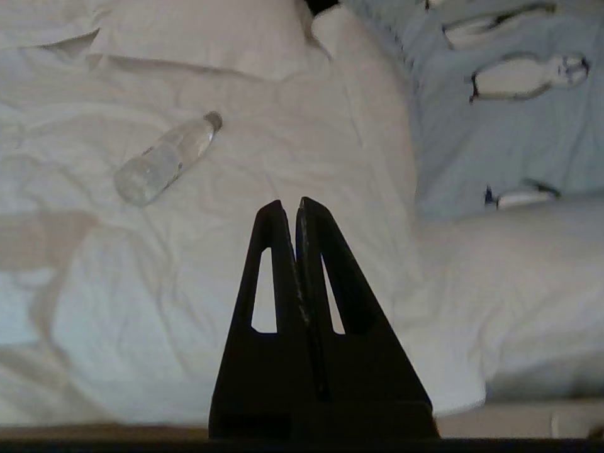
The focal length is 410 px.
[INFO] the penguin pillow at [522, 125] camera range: 0.45 m
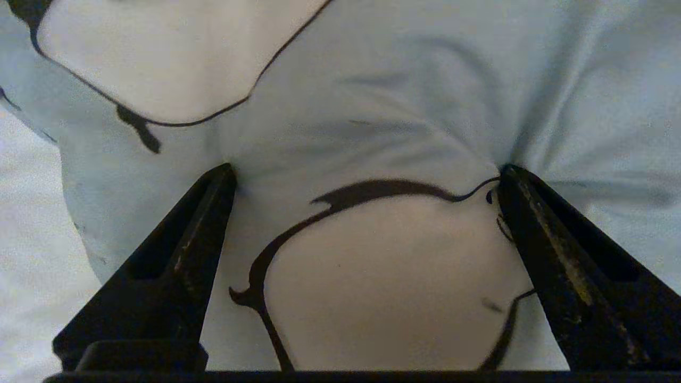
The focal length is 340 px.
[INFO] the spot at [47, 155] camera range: 0.28 m
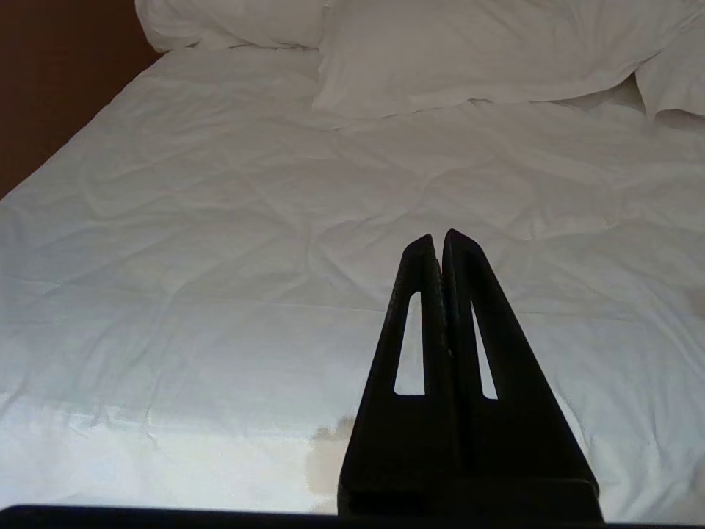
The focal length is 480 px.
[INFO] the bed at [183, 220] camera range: 0.71 m
